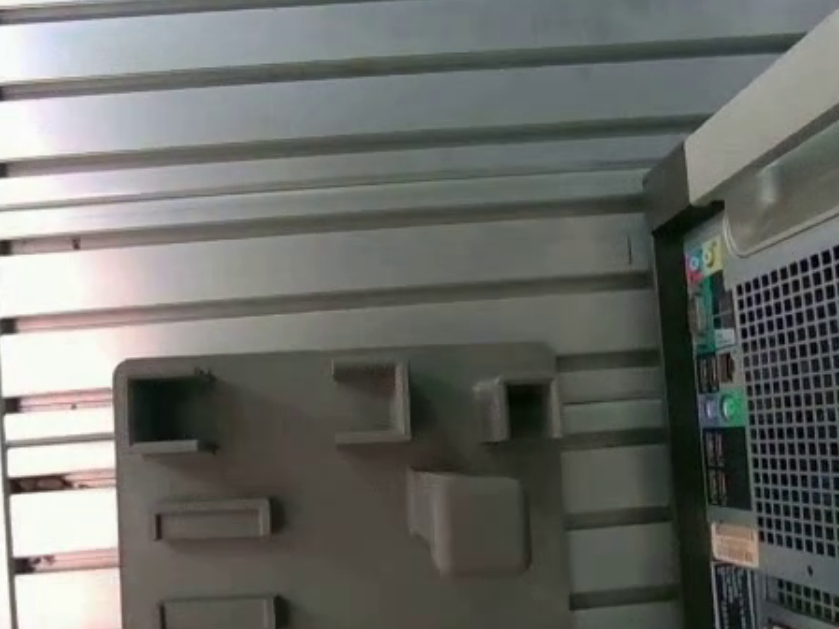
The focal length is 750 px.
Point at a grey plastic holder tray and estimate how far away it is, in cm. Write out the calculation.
Position in the image: (332, 508)
Endpoints: (122, 570), (561, 549)
Size in pixels = sqrt((561 - 122)^2 + (570 - 549)^2) = 440 px
True size: about 21.4 cm
Distance = focal length * true size / size in pixels = 750 * 21.4 / 440 = 36.5 cm
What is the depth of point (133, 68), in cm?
37.3
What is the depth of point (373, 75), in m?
0.38
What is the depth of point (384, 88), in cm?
37.5
